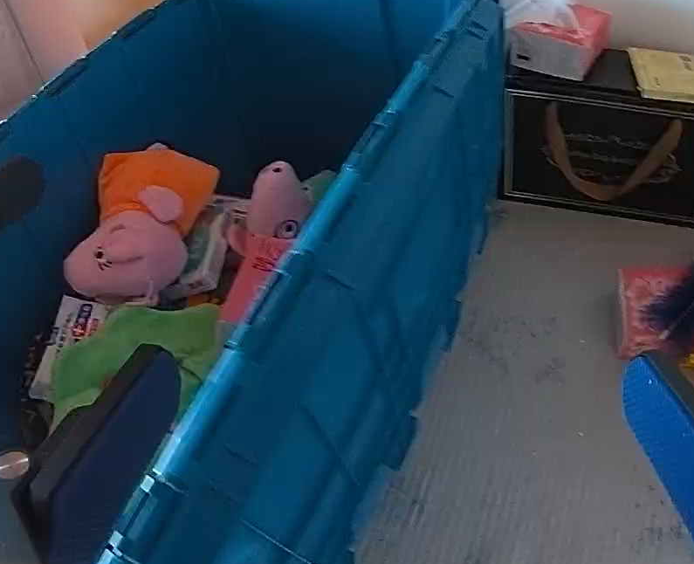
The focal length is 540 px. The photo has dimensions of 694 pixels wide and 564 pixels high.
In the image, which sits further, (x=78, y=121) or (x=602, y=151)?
(x=602, y=151)

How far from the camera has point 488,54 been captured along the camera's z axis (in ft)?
1.34

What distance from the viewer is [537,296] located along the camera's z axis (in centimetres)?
57.0

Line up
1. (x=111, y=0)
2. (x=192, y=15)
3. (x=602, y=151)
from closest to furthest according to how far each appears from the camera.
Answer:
(x=602, y=151), (x=192, y=15), (x=111, y=0)

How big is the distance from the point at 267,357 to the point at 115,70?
1.512ft

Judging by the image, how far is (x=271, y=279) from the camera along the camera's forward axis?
0.788 feet

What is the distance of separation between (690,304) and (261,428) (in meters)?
0.42

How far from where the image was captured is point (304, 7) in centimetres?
54.7

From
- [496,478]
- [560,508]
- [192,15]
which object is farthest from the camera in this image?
[192,15]

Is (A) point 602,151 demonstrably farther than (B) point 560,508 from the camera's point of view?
Yes

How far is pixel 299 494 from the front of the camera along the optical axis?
246 mm

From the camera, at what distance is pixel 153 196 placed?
1.619 feet

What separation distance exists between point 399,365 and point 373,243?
96 millimetres

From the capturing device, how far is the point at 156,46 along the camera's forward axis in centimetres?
56.7

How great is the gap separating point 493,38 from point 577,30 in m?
0.14

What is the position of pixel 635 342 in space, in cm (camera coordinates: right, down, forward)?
(27.5, 6.7, 46.6)

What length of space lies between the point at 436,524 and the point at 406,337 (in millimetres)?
213

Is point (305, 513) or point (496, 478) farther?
point (496, 478)

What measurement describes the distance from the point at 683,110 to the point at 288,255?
468 millimetres

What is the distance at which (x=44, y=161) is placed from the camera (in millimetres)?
477

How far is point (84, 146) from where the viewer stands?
0.52 m

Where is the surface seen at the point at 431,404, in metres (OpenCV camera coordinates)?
(0.081, 0.122, 0.517)

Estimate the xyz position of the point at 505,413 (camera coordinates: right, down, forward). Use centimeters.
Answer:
(14.9, 13.0, 49.4)
